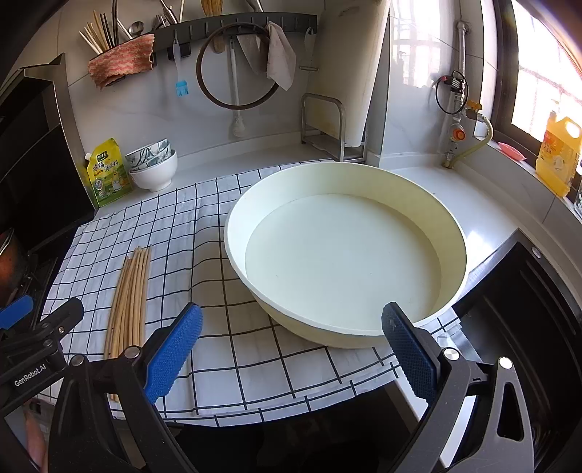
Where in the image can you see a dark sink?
(527, 309)

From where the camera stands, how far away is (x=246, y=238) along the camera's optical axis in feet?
0.979

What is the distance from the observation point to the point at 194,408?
6.18 inches

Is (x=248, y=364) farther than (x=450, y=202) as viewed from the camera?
No

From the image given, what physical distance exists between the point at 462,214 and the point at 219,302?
500 millimetres

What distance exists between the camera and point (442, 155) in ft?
1.804

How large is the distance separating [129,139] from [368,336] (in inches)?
27.50

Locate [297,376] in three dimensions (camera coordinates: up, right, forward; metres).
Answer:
(-0.125, 0.005, 0.194)

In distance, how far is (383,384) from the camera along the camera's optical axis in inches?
7.23

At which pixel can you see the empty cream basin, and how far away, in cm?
(447, 226), 24.9 cm

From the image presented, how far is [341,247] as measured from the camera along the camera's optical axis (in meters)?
0.287

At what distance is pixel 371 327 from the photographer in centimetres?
20.6

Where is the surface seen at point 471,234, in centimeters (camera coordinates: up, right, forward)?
(2.7, 35.5, 33.7)

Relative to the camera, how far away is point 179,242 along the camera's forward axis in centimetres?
34.2

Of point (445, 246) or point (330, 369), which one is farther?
point (445, 246)

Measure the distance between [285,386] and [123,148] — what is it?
0.685 meters

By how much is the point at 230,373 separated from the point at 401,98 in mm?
610

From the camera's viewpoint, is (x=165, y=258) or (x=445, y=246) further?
(x=165, y=258)

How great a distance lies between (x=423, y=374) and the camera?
6.3 cm
